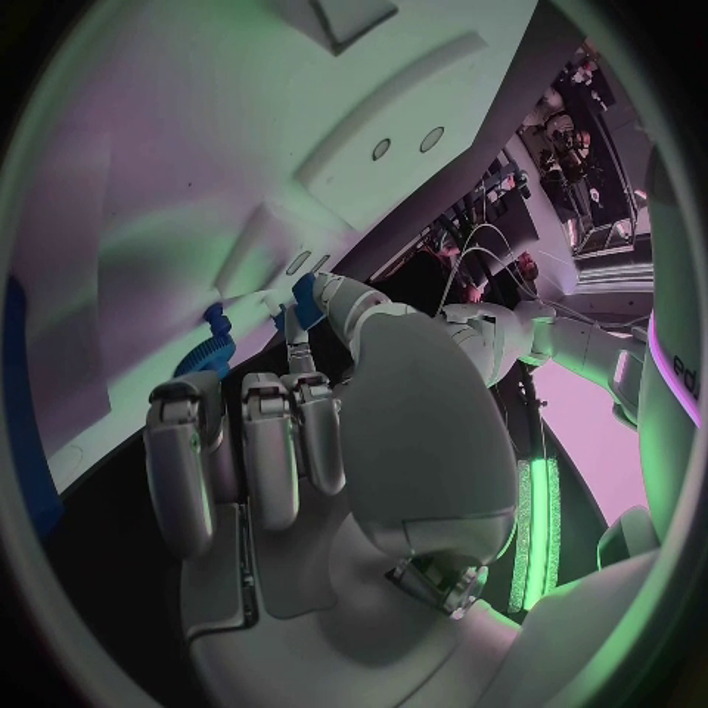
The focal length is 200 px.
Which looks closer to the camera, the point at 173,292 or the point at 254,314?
the point at 173,292

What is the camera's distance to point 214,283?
9.7 cm

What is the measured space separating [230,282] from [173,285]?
34mm

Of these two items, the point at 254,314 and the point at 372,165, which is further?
the point at 254,314

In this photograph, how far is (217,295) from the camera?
10.9cm

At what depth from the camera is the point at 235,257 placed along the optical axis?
0.09 meters

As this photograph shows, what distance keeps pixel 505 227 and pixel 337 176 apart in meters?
1.46

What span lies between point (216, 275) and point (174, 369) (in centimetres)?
9.1

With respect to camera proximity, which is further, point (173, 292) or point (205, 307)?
point (205, 307)

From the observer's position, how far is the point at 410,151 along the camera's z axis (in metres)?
0.10

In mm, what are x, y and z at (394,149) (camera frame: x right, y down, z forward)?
(28, -98, 94)

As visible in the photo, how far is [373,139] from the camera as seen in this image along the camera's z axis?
0.08 m

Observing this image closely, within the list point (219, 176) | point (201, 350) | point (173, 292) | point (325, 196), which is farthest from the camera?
point (201, 350)

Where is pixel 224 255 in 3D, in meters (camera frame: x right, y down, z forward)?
(-0.062, -0.039, 0.085)

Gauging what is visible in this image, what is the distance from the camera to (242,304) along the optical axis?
0.15 meters

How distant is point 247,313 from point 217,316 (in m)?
0.05

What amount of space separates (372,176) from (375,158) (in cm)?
1.6

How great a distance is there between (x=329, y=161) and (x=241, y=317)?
0.13 metres

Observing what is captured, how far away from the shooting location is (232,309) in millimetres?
140

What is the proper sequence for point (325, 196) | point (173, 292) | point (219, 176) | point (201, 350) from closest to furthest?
1. point (219, 176)
2. point (173, 292)
3. point (325, 196)
4. point (201, 350)

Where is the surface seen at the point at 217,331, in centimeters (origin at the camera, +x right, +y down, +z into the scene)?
(-8.7, -1.2, 11.6)

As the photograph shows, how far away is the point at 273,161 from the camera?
62 mm

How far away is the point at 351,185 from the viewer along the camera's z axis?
0.10 m
